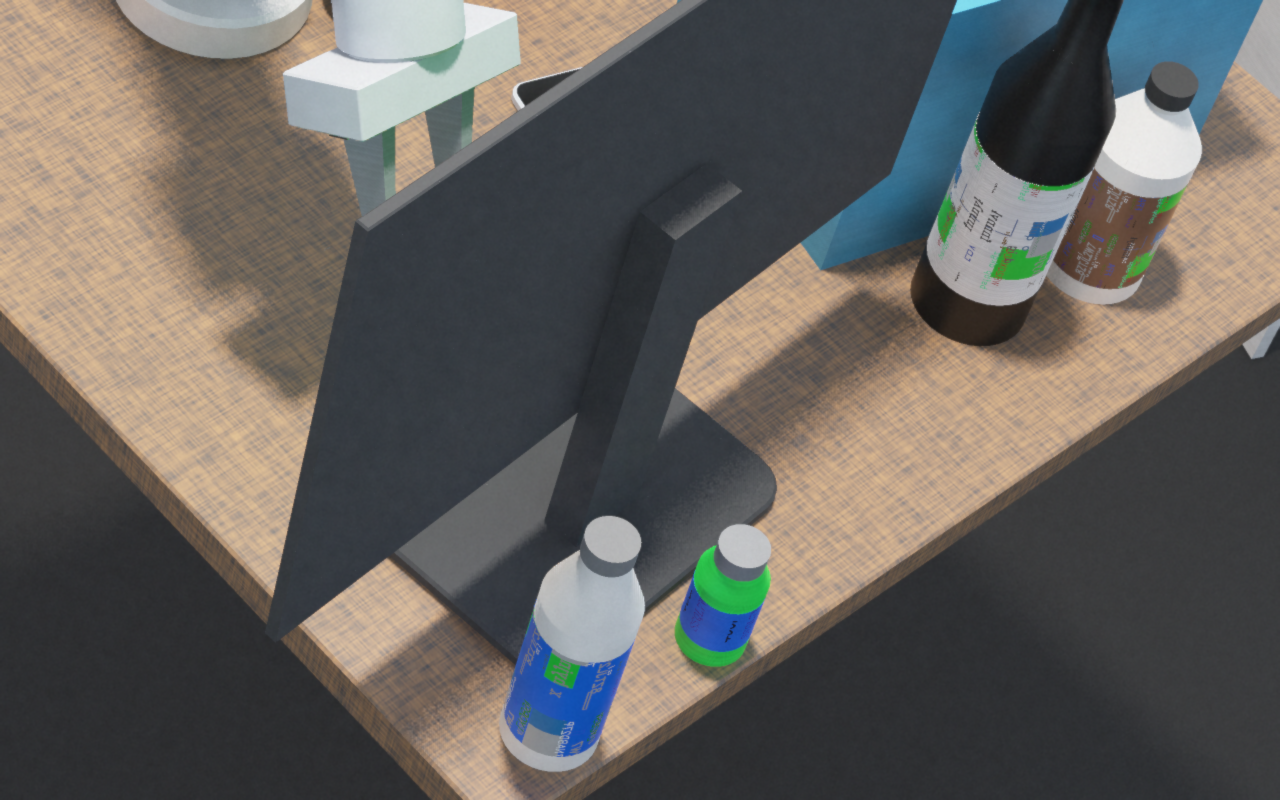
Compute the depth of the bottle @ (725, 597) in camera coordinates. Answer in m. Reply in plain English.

The bottle @ (725, 597) has a depth from the camera of 1.99 m.

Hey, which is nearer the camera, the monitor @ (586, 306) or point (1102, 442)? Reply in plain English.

Between point (1102, 442) and the monitor @ (586, 306), the nearer to the camera turns out to be the monitor @ (586, 306).

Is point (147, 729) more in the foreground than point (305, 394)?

No.

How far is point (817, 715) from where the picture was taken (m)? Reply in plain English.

The depth at point (817, 715) is 3.15 m.

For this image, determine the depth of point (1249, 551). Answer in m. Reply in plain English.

From the viewpoint of this photo, point (1249, 551) is 3.38 m away.

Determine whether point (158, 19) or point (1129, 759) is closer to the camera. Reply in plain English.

Comparing point (158, 19) with point (1129, 759), the nearer to the camera is point (158, 19).

